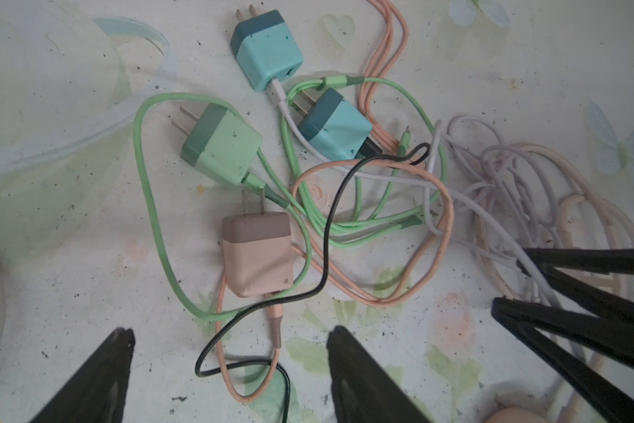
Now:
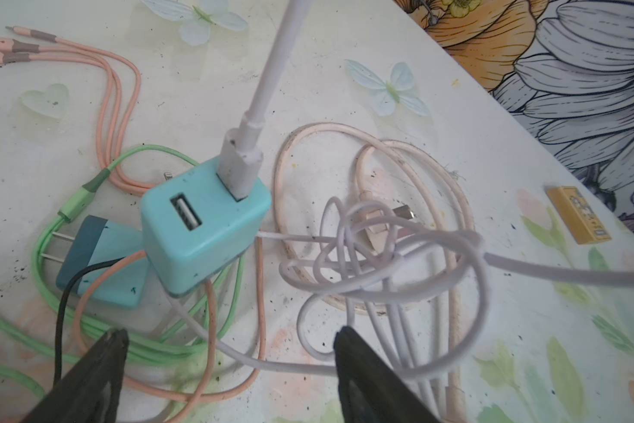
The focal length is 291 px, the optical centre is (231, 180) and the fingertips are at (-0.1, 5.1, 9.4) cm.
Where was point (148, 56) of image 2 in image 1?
[418, 19]
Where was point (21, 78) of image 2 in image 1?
[327, 0]
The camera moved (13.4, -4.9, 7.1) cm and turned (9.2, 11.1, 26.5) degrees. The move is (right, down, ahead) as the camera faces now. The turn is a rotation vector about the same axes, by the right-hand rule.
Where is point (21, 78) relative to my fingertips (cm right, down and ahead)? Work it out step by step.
Same point in image 1: (327, 0)
Lens distortion: small
Corrected for the turn = (327, 0) rotated by (-9.2, -11.1, -26.5) degrees = (194, 52)
Shift in x = 194 - 21 = 173 px
Pixels from centre = 194 - 231 = -37 px
Depth = (focal length · move right - pixels from centre · move ahead) / shift = (291 · 13.4 - (-37) · 7.1) / 173 = (3899.4 - (-262.7)) / 173 = 4162.1 / 173 = 24.1 cm
Right of the camera ≈ -17.4 cm
Down from the camera ≈ -7.8 cm
Offset = (right, down, depth) - fingertips = (-17.4, -7.8, 24.1) - (-0.1, 5.1, 9.4) = (-17.3, -12.9, 14.7) cm
Would closing now pinch that exact spot? no
